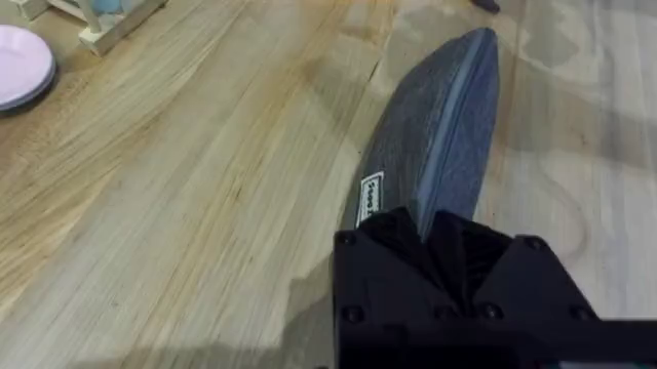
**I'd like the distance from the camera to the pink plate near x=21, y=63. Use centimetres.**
I'd say 27.3 cm.

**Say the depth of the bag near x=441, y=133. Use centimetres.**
Estimated at 21.6 cm.

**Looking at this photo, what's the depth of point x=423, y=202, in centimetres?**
20.2 cm or so.

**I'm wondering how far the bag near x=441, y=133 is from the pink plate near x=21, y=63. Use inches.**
11.8 in or so.

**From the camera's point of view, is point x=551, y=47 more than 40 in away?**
No.

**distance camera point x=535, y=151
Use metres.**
It's 0.338 m away.

